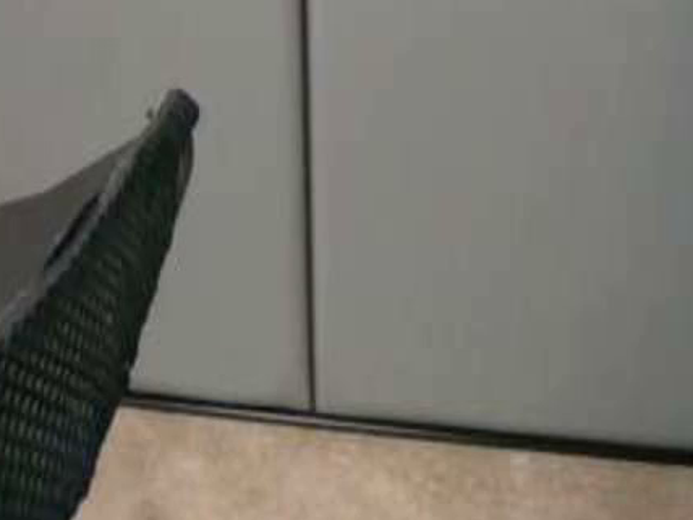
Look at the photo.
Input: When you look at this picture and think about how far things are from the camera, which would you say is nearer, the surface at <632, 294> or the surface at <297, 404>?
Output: surface at <632, 294>
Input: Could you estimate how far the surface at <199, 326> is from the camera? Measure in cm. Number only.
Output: 84.8
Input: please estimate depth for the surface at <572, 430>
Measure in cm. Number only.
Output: 80.4
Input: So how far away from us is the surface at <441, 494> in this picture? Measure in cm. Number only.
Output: 77.7
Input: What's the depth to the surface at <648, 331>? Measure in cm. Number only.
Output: 75.1
